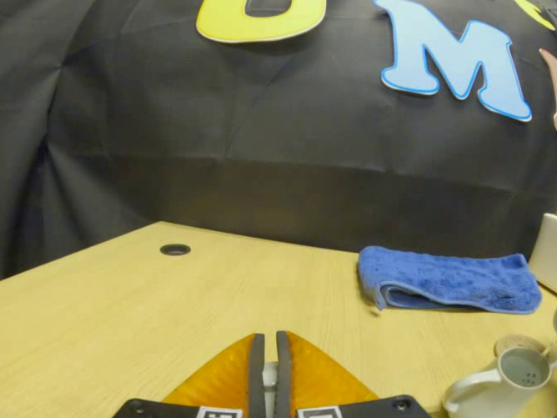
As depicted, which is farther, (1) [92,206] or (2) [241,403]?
(1) [92,206]

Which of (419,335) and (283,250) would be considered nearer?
(419,335)

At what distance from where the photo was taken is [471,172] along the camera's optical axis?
0.465 metres

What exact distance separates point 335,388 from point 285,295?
0.304 meters

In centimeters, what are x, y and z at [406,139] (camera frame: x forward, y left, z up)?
(49.0, -26.1, 16.2)

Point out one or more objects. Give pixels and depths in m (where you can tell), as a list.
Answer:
- teapot lid (271, 375): 0.077 m
- folded blue towel (449, 281): 0.346 m
- white teapot (494, 397)

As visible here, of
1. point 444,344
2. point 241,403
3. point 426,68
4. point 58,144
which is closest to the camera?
point 241,403

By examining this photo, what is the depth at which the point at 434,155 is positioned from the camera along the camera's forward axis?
18.94 inches

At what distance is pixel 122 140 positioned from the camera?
568mm

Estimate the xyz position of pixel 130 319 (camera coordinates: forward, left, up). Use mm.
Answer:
(242, 164, -138)

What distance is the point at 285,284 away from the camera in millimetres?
401

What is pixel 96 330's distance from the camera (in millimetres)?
204

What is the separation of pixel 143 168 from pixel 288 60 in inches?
17.44

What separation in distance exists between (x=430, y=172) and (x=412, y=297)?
0.990 feet

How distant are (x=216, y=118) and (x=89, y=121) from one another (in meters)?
0.348

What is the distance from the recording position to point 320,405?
0.196ft

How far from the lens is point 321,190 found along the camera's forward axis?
553 millimetres

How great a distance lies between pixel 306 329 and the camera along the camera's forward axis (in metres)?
0.281
